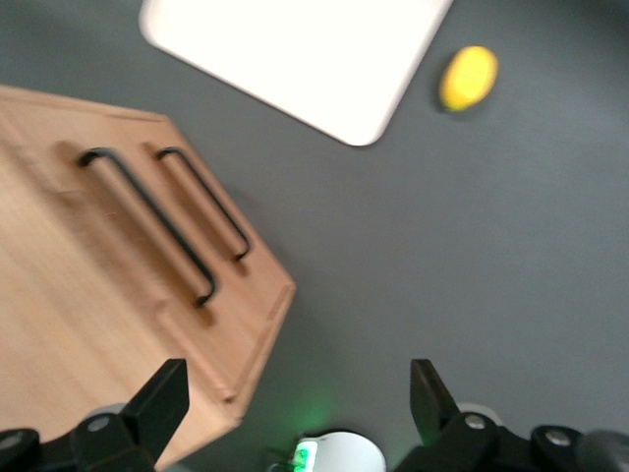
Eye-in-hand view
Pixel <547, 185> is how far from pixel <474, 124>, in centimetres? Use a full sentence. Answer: Measured in 3D, the distance from pixel <474, 124> to pixel <547, 185> is 14.3 cm.
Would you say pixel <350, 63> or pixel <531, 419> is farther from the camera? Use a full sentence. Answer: Looking at pixel <350, 63> and pixel <531, 419>, the one further back is pixel <531, 419>.
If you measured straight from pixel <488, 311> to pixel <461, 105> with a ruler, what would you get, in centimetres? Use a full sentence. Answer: Measured in 3D, the distance from pixel <488, 311> to pixel <461, 105> is 32.5 cm.
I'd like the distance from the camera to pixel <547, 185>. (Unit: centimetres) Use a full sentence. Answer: The estimated depth of pixel <547, 185> from the camera is 55.5 cm.
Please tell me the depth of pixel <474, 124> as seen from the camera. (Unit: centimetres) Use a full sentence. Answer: Pixel <474, 124> lies at roughly 54.5 cm from the camera.
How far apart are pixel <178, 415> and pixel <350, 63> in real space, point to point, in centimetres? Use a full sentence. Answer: Taking depth into account, pixel <178, 415> and pixel <350, 63> are 52.0 cm apart.
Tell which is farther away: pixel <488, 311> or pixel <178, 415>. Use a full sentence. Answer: Of the two, pixel <488, 311> and pixel <178, 415>, the farther is pixel <488, 311>.
